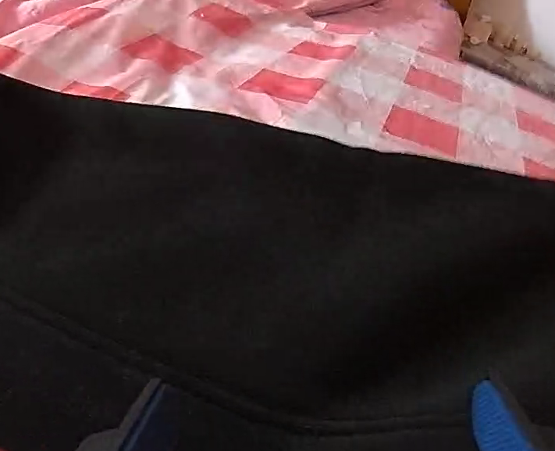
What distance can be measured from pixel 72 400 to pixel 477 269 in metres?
0.178

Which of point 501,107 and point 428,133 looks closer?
point 428,133

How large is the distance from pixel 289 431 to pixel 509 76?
1429 millimetres

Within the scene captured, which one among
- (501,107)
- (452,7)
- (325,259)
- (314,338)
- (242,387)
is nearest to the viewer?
(242,387)

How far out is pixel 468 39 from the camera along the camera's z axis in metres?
1.456

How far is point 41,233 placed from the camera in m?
0.189

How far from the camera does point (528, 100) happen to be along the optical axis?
0.459 m

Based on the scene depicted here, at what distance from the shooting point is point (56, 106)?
0.836 ft

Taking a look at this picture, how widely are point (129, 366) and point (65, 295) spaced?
0.040m

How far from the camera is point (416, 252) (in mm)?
214

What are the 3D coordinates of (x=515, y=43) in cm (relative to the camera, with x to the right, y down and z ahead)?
(85.2, -68.8, 153.0)

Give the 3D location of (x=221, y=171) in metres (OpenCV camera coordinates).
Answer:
(-0.028, -0.026, 0.235)

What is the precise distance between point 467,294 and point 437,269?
0.018m

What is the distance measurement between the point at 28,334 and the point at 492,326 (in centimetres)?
18.5

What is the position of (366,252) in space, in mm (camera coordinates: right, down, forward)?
(40, 12, 212)

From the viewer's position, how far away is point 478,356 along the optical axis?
17.7 cm

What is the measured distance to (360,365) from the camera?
16.7 centimetres

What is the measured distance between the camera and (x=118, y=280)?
6.94 inches

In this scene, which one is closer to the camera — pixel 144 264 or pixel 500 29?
pixel 144 264

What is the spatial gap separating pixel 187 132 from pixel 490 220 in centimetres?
16.7

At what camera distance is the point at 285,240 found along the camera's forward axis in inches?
8.27

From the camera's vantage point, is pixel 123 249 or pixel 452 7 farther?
pixel 452 7

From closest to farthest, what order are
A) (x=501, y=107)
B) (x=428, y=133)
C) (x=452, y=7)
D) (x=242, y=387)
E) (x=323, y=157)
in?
(x=242, y=387)
(x=323, y=157)
(x=428, y=133)
(x=501, y=107)
(x=452, y=7)
